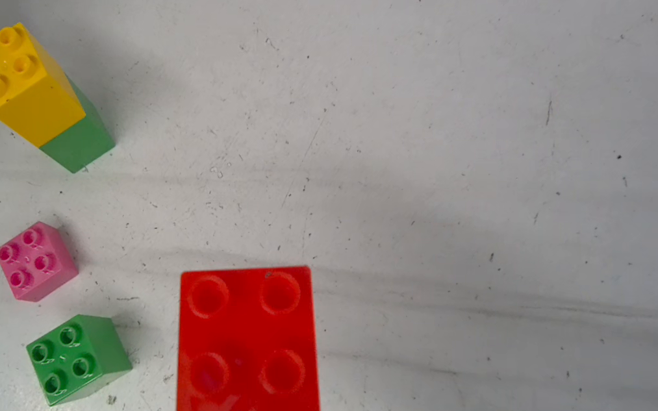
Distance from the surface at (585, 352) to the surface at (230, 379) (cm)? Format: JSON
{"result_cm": 22.5}

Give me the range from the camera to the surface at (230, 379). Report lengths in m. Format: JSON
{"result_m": 0.088}

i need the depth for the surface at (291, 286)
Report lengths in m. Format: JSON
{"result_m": 0.100}

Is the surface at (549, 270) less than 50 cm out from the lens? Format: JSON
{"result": true}

